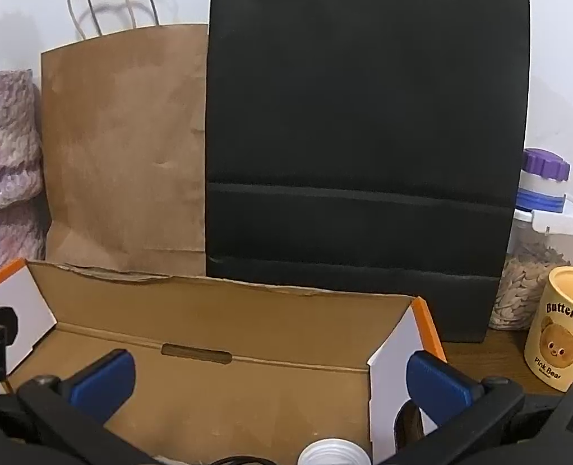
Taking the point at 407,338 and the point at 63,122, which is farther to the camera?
the point at 63,122

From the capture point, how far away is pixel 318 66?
30.0 centimetres

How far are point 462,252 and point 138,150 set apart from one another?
0.31m

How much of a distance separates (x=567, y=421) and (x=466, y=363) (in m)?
0.29

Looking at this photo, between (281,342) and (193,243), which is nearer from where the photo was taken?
(281,342)

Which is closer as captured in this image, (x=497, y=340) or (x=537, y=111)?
(x=497, y=340)

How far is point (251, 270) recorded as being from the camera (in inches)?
14.06

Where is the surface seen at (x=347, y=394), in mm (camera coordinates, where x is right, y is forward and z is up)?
(45, 288, -119)

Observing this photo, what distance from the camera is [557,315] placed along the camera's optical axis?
0.922 feet

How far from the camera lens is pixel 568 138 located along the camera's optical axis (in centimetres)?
39.5

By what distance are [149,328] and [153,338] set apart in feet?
0.03

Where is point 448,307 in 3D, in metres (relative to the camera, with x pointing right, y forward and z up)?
(0.144, 0.346, -0.065)

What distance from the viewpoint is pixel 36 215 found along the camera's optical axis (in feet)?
1.44

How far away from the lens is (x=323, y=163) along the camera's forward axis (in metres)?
0.32

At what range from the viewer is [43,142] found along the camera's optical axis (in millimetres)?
415

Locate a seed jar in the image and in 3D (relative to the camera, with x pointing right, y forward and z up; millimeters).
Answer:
(546, 265), at (243, 333, -28)

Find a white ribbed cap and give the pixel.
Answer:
(333, 459)

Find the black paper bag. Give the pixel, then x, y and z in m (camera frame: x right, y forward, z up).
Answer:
(361, 131), at (0.058, 0.312, 0.078)

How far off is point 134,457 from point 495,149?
32.2 cm

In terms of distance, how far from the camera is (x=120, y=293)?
31.9 centimetres
